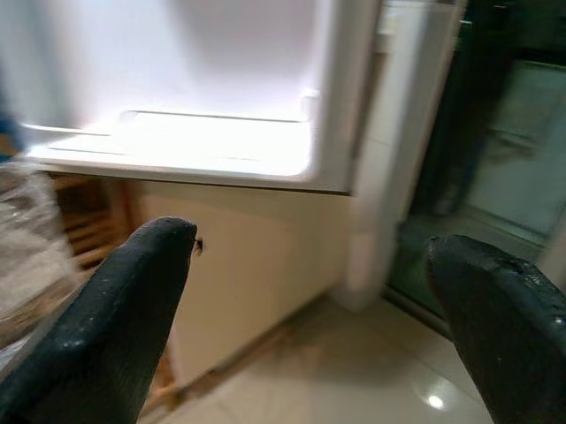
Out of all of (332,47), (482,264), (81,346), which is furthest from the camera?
(332,47)

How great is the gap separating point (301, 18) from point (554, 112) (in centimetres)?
99.3

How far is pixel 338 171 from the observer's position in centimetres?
41.3

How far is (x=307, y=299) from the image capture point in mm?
994

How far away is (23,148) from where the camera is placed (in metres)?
0.377

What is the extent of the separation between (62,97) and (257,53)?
23.1 centimetres

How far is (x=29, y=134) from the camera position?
0.384m

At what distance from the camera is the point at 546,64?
0.925 meters

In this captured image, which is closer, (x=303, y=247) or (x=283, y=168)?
(x=283, y=168)

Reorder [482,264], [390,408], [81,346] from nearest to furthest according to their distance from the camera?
[81,346], [482,264], [390,408]

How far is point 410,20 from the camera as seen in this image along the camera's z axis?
78.0 centimetres

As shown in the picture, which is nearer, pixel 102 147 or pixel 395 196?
pixel 102 147

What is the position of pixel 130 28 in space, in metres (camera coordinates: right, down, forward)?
(-0.147, -0.173, 0.342)

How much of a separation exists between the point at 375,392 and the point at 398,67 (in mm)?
769

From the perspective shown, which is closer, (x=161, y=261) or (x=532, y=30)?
(x=161, y=261)

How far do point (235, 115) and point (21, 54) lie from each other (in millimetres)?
231

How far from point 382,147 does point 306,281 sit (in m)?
0.396

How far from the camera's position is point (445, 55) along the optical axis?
0.830 m

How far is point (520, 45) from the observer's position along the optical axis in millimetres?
926

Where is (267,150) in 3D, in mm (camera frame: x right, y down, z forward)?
(-15, -55, 340)

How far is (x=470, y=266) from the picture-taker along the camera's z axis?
3.10 inches

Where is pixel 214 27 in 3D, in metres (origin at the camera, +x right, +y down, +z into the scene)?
(-0.063, -0.167, 0.329)

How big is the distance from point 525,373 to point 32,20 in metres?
0.470
